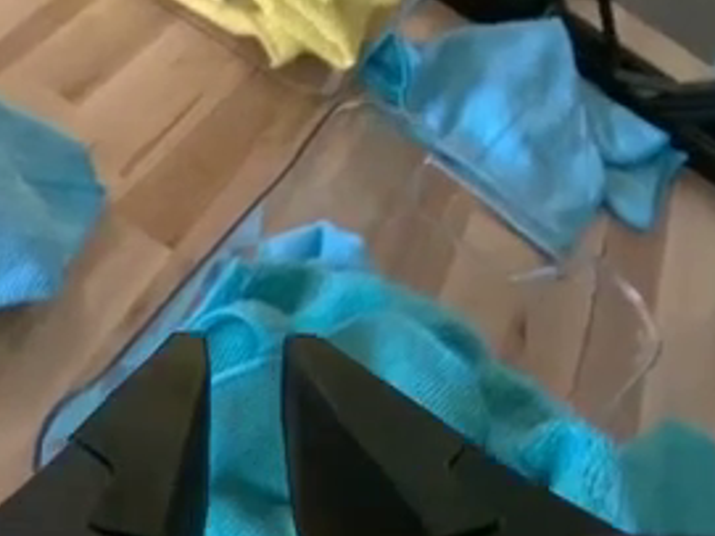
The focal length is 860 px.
- Guess how far the spot at pixel x=167, y=54 is from the lens.
(A) 505 millimeters
(B) 1061 millimeters
- A
- the camera and the spot at pixel x=418, y=122 less than 300 millimeters apart?
(A) Yes
(B) No
- B
- the spot at pixel x=325, y=125 vs the spot at pixel x=154, y=431, which is further away
(A) the spot at pixel x=325, y=125
(B) the spot at pixel x=154, y=431
- A
- Depth of the spot at pixel x=637, y=299 from the viewer?
(A) 2780 millimeters
(B) 1287 millimeters
(C) 596 millimeters
- C
- More than 1300 millimeters between the camera and the spot at pixel x=412, y=178?
(A) No
(B) Yes
- A
- Say the depth of the spot at pixel x=428, y=278.
(A) 233 millimeters
(B) 508 millimeters
- B
